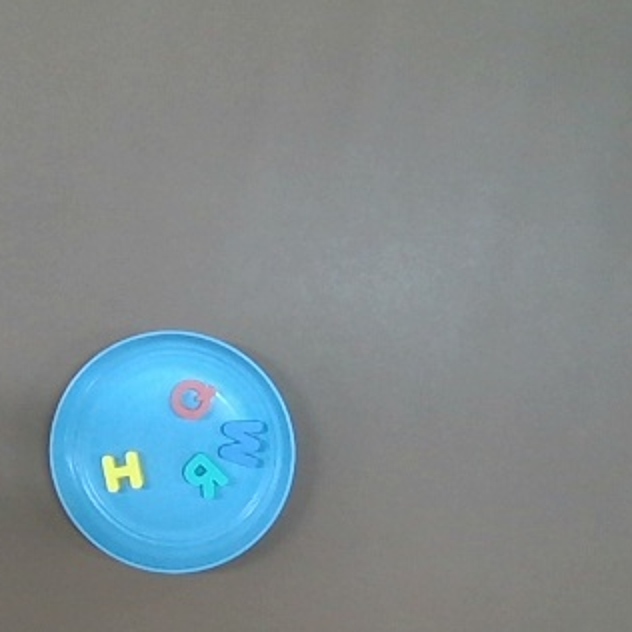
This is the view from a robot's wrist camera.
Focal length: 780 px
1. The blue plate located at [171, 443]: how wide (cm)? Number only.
19.8
